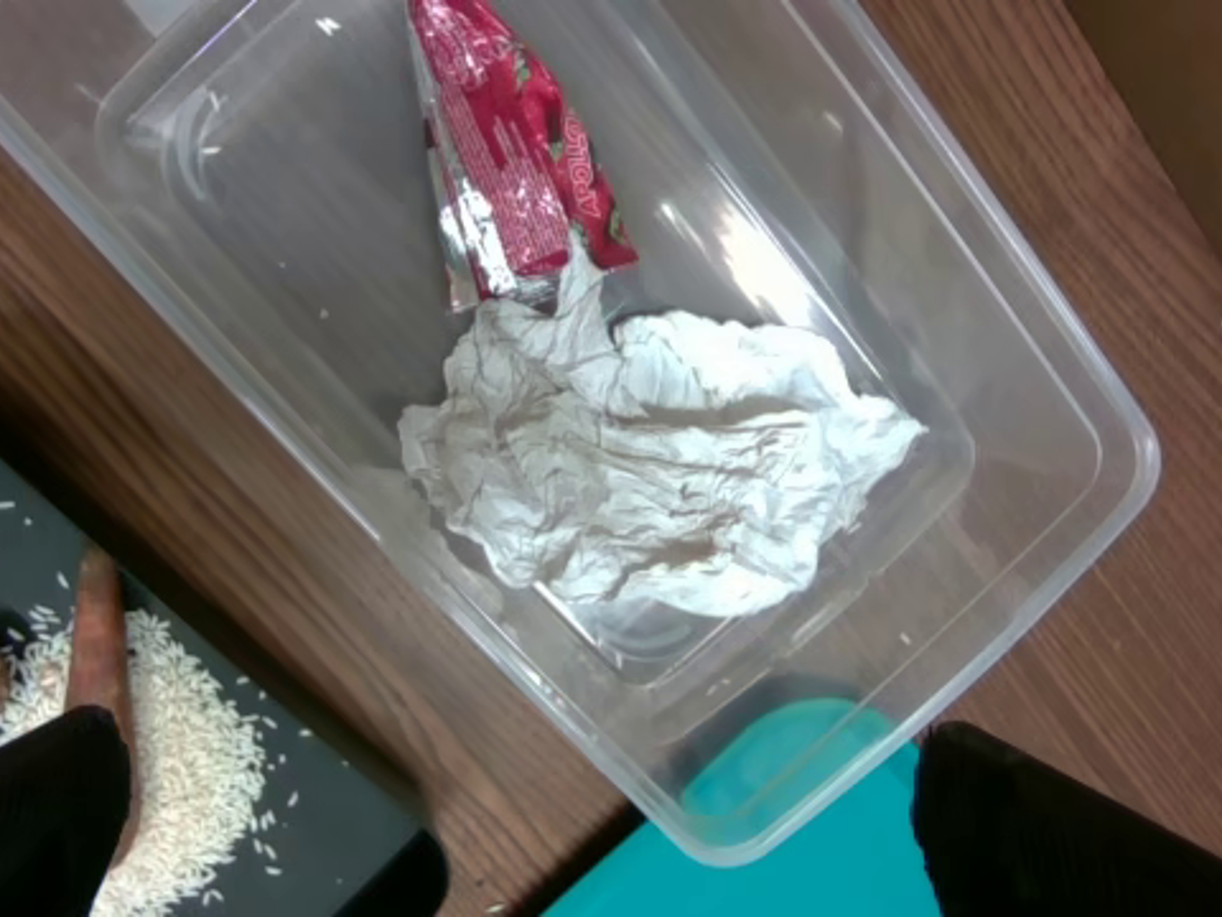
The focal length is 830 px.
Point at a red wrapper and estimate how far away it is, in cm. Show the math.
Pixel: (518, 179)
Endpoints: (431, 159), (584, 132)
Size in pixels = √((584 − 431)² + (159 − 132)²) = 155 px
Actual size ≈ 5.3 cm
Distance = focal length × actual size / size in pixels = 830 × 5.3 / 155 = 28.4 cm
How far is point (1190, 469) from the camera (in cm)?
36.3
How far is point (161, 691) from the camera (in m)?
0.314
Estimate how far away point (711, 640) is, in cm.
33.5
